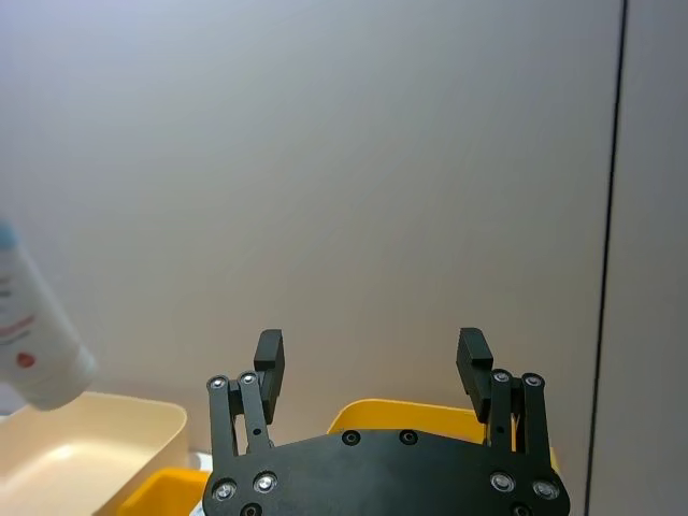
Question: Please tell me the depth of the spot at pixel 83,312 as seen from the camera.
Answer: It's about 58.2 cm away.

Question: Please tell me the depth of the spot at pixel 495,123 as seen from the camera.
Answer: It's about 37.3 cm away.

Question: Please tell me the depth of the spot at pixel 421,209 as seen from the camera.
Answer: It's about 41.1 cm away.

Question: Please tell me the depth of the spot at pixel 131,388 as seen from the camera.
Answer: It's about 58.7 cm away.

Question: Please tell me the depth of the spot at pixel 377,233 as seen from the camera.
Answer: It's about 43.0 cm away.

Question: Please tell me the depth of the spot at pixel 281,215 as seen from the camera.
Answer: It's about 45.8 cm away.

